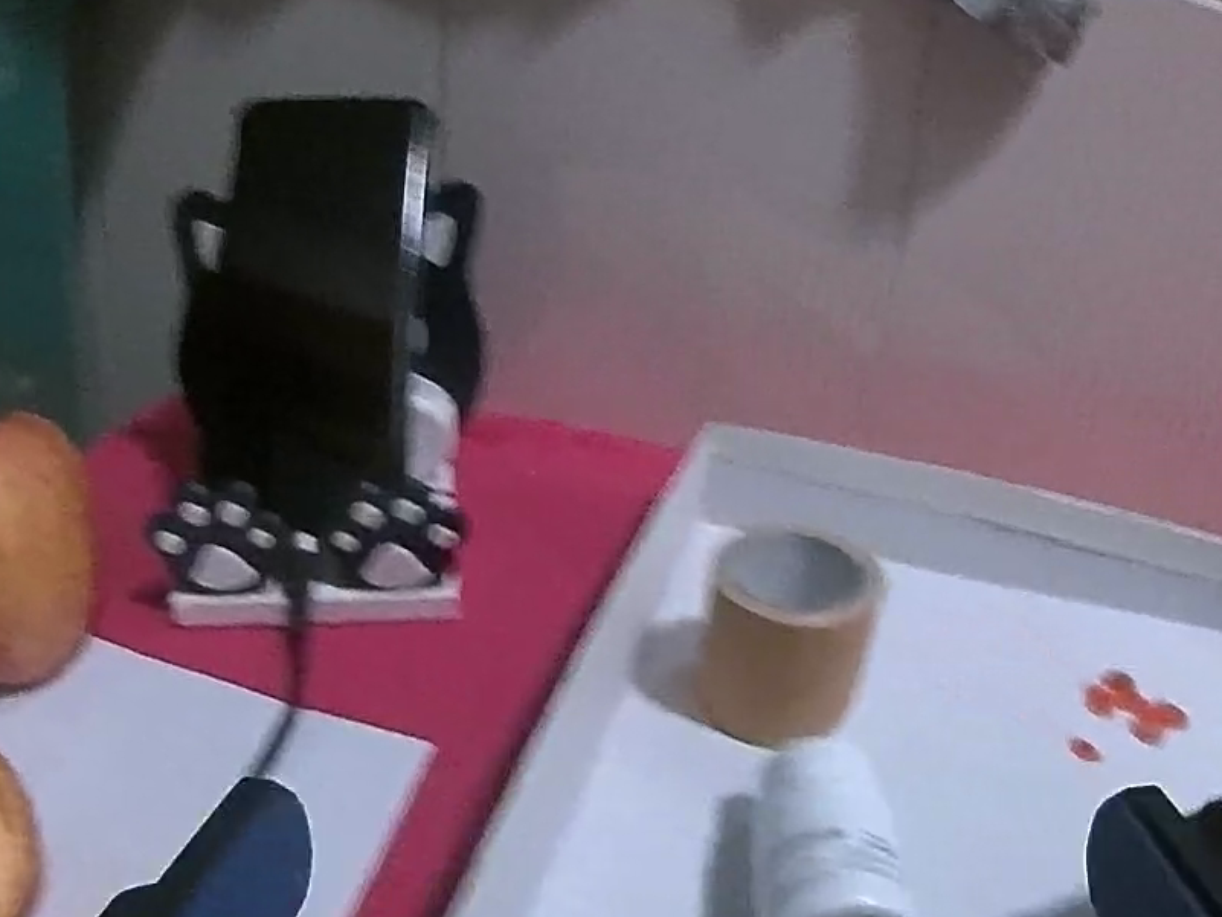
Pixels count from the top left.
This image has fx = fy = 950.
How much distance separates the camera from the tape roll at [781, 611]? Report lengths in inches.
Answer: 10.1
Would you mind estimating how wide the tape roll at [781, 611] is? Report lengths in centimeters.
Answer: 4.7
